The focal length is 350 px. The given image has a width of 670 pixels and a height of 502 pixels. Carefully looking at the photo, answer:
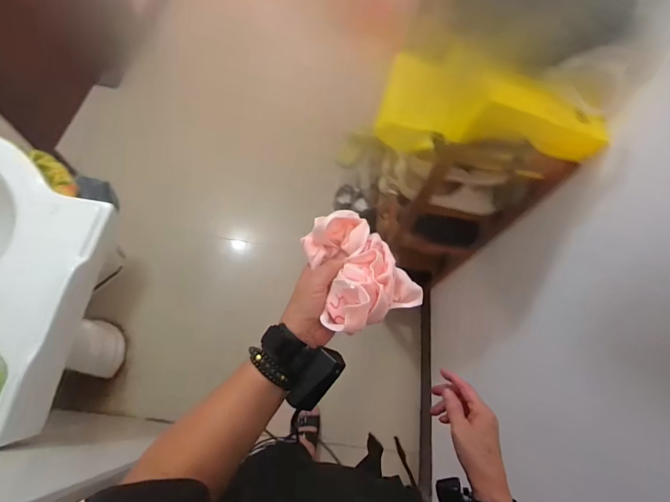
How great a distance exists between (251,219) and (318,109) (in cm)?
64.5

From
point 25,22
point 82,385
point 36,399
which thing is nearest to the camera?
point 36,399

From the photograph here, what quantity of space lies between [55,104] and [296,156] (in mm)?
1058

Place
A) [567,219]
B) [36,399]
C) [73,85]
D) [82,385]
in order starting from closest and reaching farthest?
[36,399]
[567,219]
[82,385]
[73,85]

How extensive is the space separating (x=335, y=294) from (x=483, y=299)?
0.64 metres

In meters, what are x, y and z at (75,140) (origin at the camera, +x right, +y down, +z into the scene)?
(-1.143, -0.487, 1.531)

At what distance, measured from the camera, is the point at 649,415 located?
1.344 ft

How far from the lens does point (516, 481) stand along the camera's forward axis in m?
0.65

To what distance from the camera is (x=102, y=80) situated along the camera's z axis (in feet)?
5.27

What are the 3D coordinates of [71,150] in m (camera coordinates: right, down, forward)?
(-1.142, -0.439, 1.509)

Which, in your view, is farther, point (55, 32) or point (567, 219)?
point (55, 32)

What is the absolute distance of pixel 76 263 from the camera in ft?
1.86

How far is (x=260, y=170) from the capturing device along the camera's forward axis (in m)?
1.77

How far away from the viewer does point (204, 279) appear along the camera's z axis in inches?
67.14

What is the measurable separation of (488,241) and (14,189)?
39.69 inches

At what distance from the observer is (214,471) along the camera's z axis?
0.32m

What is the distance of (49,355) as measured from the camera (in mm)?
527

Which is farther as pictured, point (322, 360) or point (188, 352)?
point (188, 352)

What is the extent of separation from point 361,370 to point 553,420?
0.70 metres

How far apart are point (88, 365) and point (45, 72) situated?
1264 millimetres

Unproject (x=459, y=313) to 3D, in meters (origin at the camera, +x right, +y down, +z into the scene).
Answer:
(0.366, 0.184, 1.027)

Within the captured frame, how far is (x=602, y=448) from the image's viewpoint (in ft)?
1.61

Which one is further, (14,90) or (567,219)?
(14,90)
